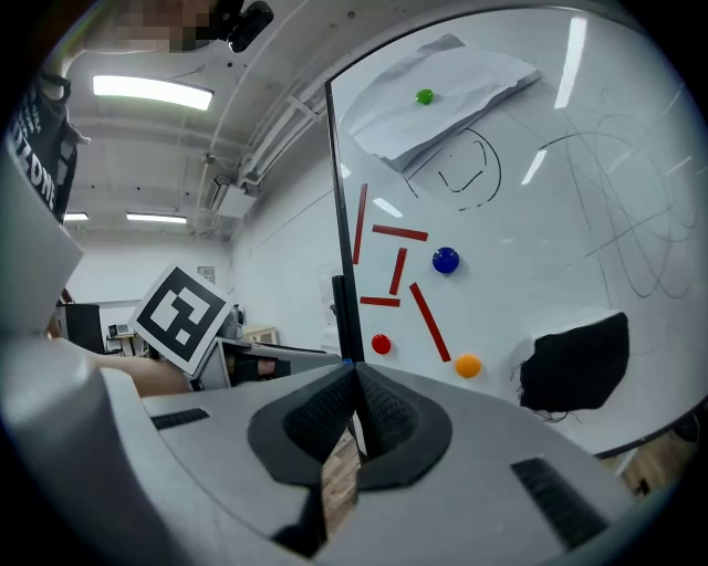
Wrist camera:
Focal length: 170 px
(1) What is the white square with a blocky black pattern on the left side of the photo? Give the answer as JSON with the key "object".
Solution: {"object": "fiducial marker"}
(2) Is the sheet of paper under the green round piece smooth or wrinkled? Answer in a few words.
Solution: It is wrinkled
(3) Tell me if the spot at [298, 166] is beyond 40 inches from the camera. Return a boolean.
Solution: true
(4) I need to know which of the spot at [350, 316] and the spot at [501, 223] is farther from the camera.
Solution: It's the spot at [350, 316].
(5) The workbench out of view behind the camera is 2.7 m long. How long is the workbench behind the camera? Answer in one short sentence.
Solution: The workbench is 2.7 m long.
(6) Tell me the distance from the camera to the blue magnet at pixel [445, 260]. Roughly is fine.
Solution: It's roughly 7 inches from the lens.
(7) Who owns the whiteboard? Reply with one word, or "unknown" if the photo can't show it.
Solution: Unknown
(8) From where the camera sits, does the red magnet at pixel [381, 345] lie nearer than the orange magnet at pixel [468, 364]? Return a boolean.
Solution: false
